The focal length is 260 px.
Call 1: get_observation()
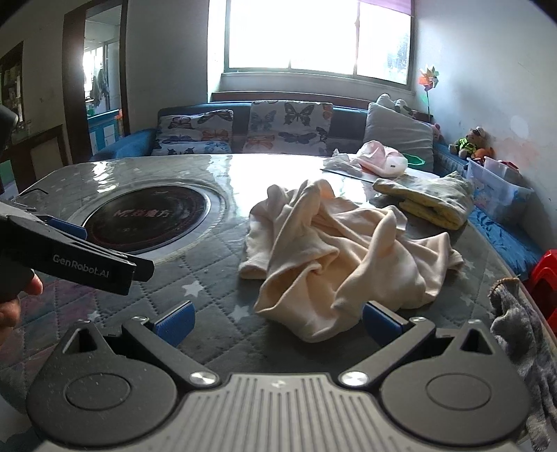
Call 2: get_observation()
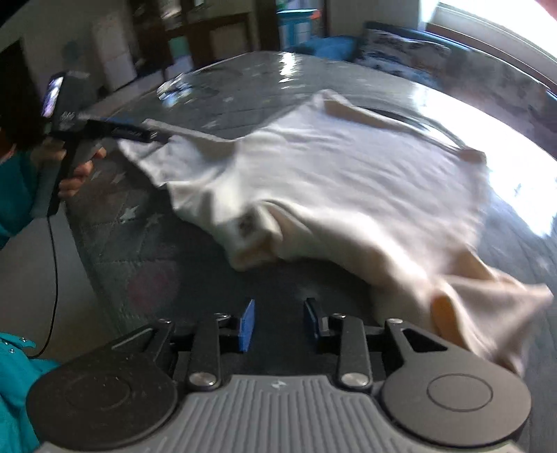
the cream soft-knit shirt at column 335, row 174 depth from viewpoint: 26.5 cm
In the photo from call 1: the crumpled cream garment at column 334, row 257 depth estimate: 25.9 cm
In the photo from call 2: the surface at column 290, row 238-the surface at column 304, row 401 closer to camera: the surface at column 304, row 401
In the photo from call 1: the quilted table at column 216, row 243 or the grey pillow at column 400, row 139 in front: the quilted table
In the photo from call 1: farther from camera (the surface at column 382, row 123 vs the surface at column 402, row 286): the surface at column 382, row 123
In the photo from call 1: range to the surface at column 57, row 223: 18.1 cm
